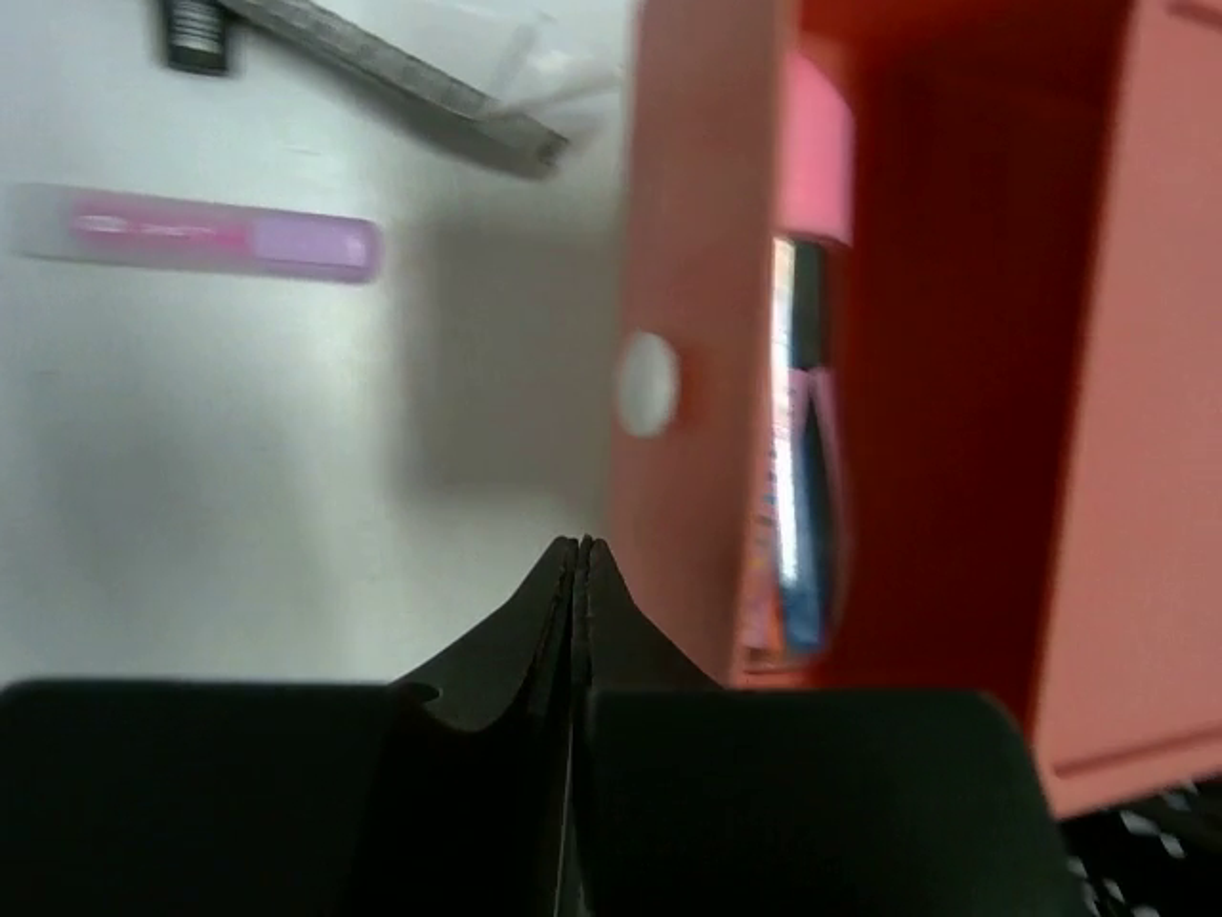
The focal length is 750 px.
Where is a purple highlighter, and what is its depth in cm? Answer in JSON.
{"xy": [69, 224], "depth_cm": 24.9}
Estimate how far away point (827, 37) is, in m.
0.181
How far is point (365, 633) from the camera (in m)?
0.321
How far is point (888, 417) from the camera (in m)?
0.203
